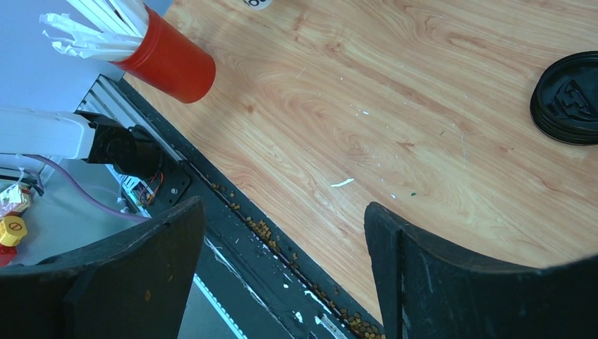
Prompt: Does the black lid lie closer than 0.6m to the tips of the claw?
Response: yes

